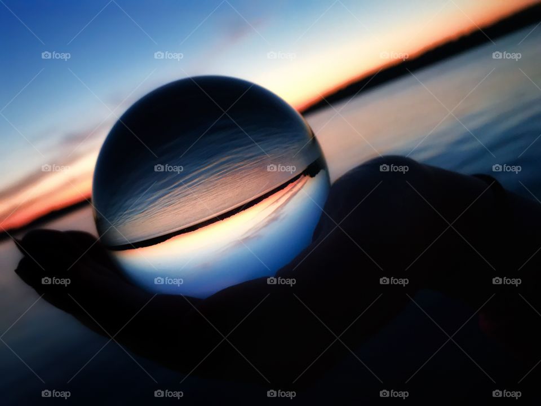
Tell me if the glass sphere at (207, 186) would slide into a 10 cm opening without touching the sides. Yes
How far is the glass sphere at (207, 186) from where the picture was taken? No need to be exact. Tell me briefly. From the viewpoint of this photo, the glass sphere at (207, 186) is 15 cm away.
